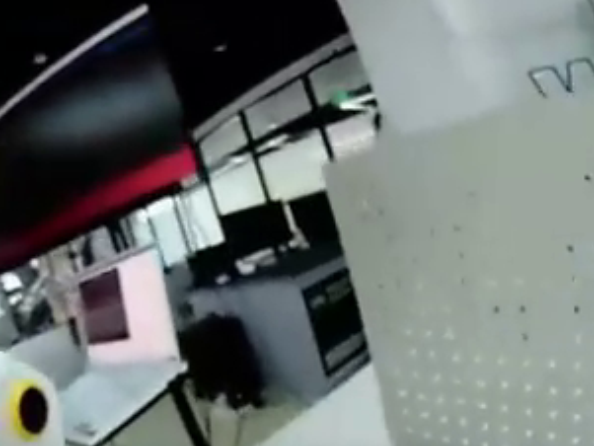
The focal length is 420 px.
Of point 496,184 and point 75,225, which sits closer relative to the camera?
point 496,184

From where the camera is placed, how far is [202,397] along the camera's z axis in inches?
105.31

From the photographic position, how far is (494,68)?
8.050 ft

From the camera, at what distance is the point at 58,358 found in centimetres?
341.9

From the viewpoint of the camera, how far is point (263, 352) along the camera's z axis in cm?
261.3

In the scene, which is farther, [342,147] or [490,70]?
[342,147]

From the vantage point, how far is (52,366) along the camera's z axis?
335.4 centimetres

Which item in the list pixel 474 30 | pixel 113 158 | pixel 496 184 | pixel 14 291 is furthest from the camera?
pixel 14 291

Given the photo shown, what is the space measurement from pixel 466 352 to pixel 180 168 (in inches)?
19.35

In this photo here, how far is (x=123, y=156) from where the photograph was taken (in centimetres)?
66.6

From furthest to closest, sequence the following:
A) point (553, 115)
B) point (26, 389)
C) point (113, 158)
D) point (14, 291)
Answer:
point (14, 291)
point (113, 158)
point (553, 115)
point (26, 389)

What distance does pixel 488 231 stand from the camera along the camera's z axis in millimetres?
337

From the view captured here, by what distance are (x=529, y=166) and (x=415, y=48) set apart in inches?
104.24

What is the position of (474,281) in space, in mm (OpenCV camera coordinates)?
(162, 46, 356)

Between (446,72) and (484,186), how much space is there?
251.8 centimetres

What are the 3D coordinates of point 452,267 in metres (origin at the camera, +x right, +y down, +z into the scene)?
(0.145, 0.036, 0.370)

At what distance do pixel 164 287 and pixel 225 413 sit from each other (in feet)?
6.744

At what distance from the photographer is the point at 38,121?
692mm

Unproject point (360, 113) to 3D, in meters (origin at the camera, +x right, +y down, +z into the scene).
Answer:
(0.597, -1.056, 3.868)

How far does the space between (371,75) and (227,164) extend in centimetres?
279.7

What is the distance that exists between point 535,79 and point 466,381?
2.603 m

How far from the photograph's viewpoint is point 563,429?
11.80 inches

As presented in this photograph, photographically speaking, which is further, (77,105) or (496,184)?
(77,105)
